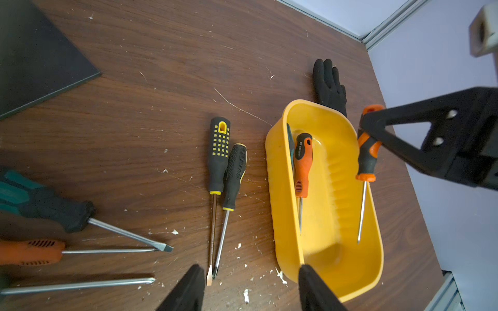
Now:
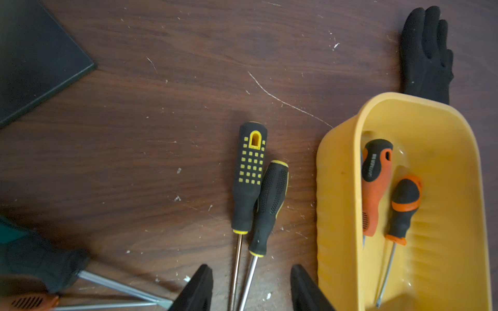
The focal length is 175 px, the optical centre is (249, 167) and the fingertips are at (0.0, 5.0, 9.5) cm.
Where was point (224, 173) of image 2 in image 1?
[200, 154]
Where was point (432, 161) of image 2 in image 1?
[338, 149]
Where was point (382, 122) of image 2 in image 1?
[305, 123]
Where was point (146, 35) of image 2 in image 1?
[139, 58]
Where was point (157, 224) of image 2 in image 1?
[149, 189]
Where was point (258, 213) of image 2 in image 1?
[227, 179]
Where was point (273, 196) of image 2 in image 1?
[237, 165]
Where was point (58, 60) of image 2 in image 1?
[71, 67]
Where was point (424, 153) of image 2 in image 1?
[333, 144]
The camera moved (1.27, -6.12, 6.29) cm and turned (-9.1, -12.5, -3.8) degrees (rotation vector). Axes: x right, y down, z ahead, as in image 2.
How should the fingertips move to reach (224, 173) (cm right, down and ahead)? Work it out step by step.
In image 1: (200, 154)
Lens distortion: small
With the camera's turn undone = (200, 154) rotated by (9.1, 12.5, 3.8) degrees = (241, 124)
Disparity in y = 124 - 173 = -49 px
Pixels from centre = 124 - 167 = -43 px
Depth = (focal length * move down - pixels from centre * move ahead) / disparity = (175 * (-6.12) - (-43) * 6.29) / (-49) = (-1071 - (-270.47)) / (-49) = -800.53 / (-49) = 16.3 cm
Right of the camera = (x - centre x) * depth / focal length = (224 - 249) * 16.3 / 175 = -2.3 cm
Down from the camera = (y - centre y) * depth / focal length = (173 - 167) * 16.3 / 175 = 0.6 cm
Offset = (right, down, depth) - fingertips = (-2.3, 0.6, 16.3) - (0.0, 5.0, 9.5) = (-2.3, -4.4, 6.8) cm
Would the fingertips close on that exact spot? no
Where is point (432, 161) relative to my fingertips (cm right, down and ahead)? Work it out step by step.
In image 1: (338, 149)
Lens distortion: small
With the camera's turn undone = (338, 149) rotated by (9.1, 12.5, 3.8) degrees = (399, 123)
Disparity in y = 123 - 161 = -38 px
Pixels from centre = 123 - 167 = -44 px
Depth = (focal length * move down - pixels from centre * move ahead) / disparity = (175 * (-6.12) - (-44) * 6.29) / (-38) = (-1071 - (-276.76)) / (-38) = -794.24 / (-38) = 20.9 cm
Right of the camera = (x - centre x) * depth / focal length = (432 - 249) * 20.9 / 175 = 21.9 cm
Down from the camera = (y - centre y) * depth / focal length = (161 - 167) * 20.9 / 175 = -0.7 cm
Offset = (right, down, depth) - fingertips = (21.9, -0.7, 20.9) - (0.0, 5.0, 9.5) = (21.9, -5.7, 11.4) cm
Would the fingertips close on that exact spot? no
